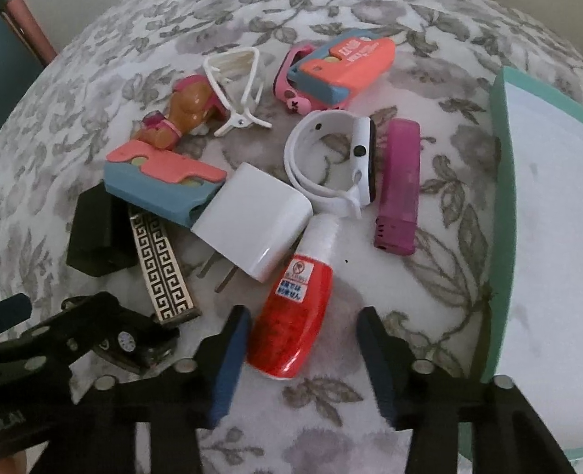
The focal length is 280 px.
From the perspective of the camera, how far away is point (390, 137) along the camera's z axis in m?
0.149

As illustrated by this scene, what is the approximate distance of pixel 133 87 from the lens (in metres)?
0.228

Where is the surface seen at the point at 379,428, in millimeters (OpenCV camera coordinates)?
(41, 91, 107)

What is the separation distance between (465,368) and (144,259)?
0.571ft

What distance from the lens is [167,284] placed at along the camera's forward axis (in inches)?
5.18

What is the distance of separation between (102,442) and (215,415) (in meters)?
0.034

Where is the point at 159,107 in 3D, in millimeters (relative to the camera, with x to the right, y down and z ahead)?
(-114, -110, 205)

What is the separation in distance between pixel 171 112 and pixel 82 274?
0.129 meters

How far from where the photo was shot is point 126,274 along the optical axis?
15.5 cm

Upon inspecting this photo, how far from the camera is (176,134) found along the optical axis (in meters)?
0.160

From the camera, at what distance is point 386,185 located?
0.139 meters

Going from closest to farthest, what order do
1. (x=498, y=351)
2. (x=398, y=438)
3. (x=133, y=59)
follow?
1. (x=498, y=351)
2. (x=398, y=438)
3. (x=133, y=59)

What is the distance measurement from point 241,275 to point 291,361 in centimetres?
5.3

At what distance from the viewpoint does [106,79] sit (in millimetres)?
252

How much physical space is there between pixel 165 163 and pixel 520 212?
0.207 meters

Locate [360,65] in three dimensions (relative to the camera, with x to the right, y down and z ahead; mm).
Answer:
(40, -101, 141)

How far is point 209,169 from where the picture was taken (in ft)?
0.483

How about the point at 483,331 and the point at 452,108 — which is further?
the point at 452,108

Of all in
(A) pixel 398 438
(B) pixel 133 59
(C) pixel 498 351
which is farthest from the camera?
(B) pixel 133 59

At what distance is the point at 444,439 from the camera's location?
0.044 metres

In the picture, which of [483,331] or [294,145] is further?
[294,145]

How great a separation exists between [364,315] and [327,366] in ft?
0.112

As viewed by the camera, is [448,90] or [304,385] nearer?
[304,385]
